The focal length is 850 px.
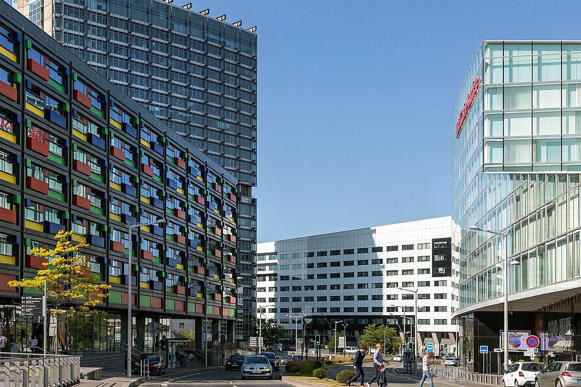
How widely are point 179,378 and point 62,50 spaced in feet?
86.0

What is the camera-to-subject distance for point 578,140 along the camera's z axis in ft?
201

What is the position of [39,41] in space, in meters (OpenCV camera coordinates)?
(-17.84, -10.81, 59.93)

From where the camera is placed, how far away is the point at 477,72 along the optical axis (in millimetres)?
68339

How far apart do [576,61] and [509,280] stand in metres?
16.6

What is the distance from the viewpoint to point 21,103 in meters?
56.2

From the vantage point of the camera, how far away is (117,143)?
75414 mm

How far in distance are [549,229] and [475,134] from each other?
57.5 feet

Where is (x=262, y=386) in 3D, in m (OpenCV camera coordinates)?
(-1.37, 9.48, 41.86)

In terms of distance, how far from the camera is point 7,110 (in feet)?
179

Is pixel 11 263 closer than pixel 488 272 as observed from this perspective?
Yes

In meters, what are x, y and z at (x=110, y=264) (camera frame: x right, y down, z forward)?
(-15.58, 6.16, 73.30)

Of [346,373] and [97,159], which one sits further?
[97,159]

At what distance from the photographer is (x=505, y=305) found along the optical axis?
54.2 meters

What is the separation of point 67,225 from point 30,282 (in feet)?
50.3

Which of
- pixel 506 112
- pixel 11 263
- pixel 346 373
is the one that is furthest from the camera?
pixel 506 112

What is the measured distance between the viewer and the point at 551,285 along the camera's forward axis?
171 ft

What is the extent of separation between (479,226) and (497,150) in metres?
11.2

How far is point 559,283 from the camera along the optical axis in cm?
5046

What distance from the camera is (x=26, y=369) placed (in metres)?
23.0

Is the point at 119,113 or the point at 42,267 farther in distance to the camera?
the point at 119,113

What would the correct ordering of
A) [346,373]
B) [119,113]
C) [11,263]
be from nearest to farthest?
[346,373] → [11,263] → [119,113]

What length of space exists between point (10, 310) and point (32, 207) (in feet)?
24.0
